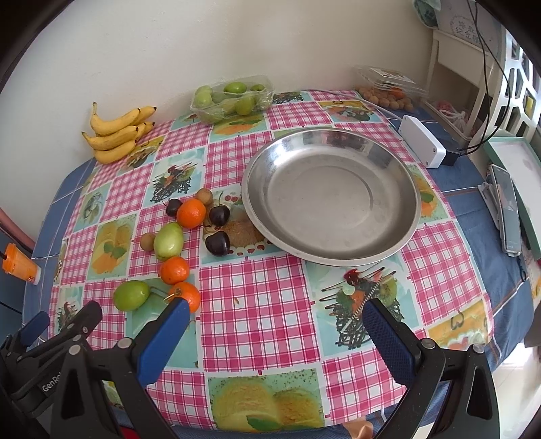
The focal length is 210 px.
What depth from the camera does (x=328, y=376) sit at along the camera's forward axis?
16.8 cm

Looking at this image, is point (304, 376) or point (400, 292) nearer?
point (304, 376)

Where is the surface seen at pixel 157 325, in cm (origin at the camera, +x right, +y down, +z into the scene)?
(-5.2, 3.9, 7.6)

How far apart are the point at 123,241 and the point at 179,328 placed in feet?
0.912

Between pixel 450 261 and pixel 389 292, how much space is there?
4.48 inches

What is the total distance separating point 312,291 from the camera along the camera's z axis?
21.4cm

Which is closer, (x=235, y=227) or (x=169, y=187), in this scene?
(x=235, y=227)

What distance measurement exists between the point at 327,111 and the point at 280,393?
0.488 m

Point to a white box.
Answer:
(422, 140)

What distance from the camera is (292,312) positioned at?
0.206 meters

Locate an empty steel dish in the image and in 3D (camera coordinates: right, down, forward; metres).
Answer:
(399,233), at (0.146, -0.005, 0.212)

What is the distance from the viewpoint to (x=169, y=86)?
0.386 metres

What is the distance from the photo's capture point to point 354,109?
384 mm

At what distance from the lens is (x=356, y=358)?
0.172m

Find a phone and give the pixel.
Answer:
(507, 209)

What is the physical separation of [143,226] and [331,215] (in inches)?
11.21

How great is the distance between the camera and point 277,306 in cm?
21.1

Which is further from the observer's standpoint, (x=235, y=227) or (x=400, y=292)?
(x=235, y=227)

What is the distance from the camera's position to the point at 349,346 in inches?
7.11

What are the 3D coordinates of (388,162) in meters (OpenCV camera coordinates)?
(0.173, -0.115, 0.267)
